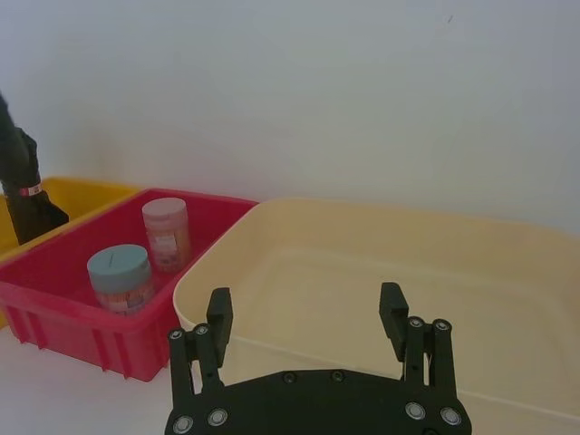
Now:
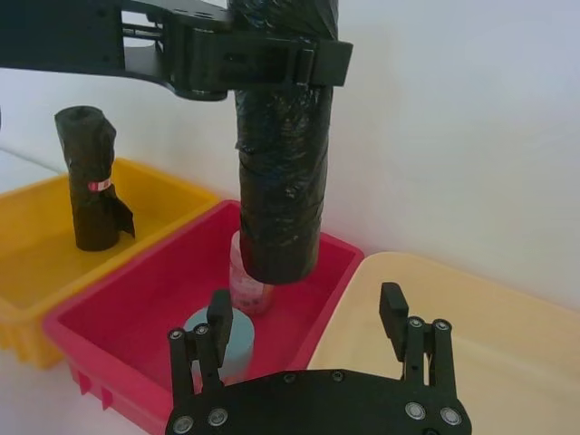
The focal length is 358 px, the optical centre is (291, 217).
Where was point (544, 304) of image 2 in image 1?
[402, 211]
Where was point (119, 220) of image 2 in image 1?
[53, 218]
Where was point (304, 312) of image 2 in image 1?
hidden
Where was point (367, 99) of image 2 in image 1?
[233, 81]
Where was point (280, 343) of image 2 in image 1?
hidden
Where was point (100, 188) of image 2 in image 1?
[31, 193]
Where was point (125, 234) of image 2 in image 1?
hidden
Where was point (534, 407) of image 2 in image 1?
[409, 293]
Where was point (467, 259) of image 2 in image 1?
[344, 194]
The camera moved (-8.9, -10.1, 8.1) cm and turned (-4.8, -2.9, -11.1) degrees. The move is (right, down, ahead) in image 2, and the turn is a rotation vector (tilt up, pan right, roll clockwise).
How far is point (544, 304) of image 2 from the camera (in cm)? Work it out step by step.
Match in image 1: (402, 211)
Lens distortion: small
Corrected for the turn = (402, 211) rotated by (4.8, 2.9, 11.1) degrees = (424, 204)
Disparity in x = 424 - 544 = -120 px
Pixels from centre = 424 - 291 = 133 px
Depth = (focal length * move right - pixels from centre * move ahead) / disparity = (358 * (-8.9) - 133 * 8.1) / (-120) = (-3186.2 - 1077.3) / (-120) = -4263.5 / (-120) = 35.5 cm
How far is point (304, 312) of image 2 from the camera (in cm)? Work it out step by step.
Match in image 1: hidden, so can't triangulate
Depth by eye ~ 39.1 cm
